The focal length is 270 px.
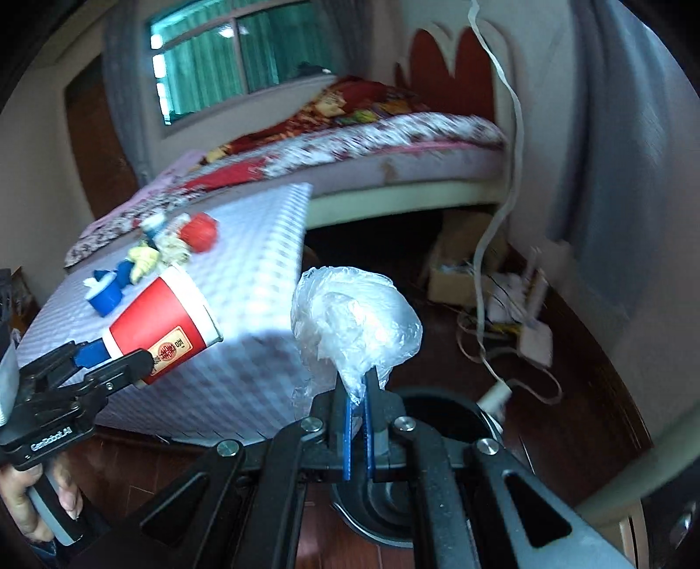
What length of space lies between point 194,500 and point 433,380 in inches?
26.44

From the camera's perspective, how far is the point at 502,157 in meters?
0.718

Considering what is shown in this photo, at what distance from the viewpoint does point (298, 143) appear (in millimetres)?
778

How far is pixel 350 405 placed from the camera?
101mm

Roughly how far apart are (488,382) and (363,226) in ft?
3.216

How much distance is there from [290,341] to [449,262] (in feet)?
2.763

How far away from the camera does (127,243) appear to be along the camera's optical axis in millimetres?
721

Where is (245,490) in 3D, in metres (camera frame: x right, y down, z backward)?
(-0.034, 0.060, -0.065)

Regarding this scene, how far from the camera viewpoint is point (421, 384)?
65.1cm

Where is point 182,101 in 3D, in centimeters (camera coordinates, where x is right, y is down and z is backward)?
(-150.3, -176.6, -151.0)

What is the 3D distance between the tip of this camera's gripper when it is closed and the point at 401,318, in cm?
3.8

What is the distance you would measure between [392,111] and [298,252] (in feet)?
4.133

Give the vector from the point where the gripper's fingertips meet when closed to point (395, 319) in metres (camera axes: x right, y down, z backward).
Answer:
(0.021, -0.027, -0.007)

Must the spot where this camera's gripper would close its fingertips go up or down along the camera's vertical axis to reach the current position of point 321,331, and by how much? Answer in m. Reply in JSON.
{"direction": "up", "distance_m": 0.022}

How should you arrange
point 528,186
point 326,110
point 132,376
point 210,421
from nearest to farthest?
point 132,376, point 210,421, point 528,186, point 326,110

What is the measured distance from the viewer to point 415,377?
0.670 meters

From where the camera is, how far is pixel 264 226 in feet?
1.466

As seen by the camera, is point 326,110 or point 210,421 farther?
point 326,110

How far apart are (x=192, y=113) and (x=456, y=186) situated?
2.235 m

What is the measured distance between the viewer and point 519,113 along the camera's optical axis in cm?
59.3

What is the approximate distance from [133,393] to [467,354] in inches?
30.05

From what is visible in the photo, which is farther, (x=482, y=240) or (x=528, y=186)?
(x=528, y=186)

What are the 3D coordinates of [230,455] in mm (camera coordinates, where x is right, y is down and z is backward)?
(-38, 48, -68)

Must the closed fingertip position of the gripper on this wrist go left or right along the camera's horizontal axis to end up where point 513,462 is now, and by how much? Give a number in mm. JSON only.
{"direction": "right", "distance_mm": 47}

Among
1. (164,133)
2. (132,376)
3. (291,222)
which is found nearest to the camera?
(132,376)

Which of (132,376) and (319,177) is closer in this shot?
(132,376)

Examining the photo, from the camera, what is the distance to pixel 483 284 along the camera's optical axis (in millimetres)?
758
